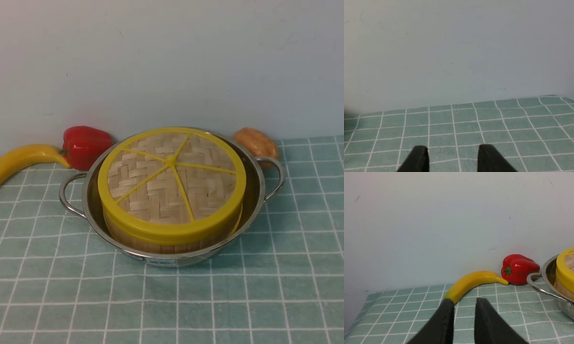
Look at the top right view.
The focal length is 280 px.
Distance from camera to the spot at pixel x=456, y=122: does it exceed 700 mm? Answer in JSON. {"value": false}
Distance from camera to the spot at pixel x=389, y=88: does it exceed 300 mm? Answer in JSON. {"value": true}
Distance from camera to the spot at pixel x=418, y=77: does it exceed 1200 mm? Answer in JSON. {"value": false}
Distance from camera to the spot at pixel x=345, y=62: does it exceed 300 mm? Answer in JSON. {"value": true}
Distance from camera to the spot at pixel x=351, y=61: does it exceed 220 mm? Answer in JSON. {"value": true}
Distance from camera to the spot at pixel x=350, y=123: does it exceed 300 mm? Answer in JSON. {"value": true}
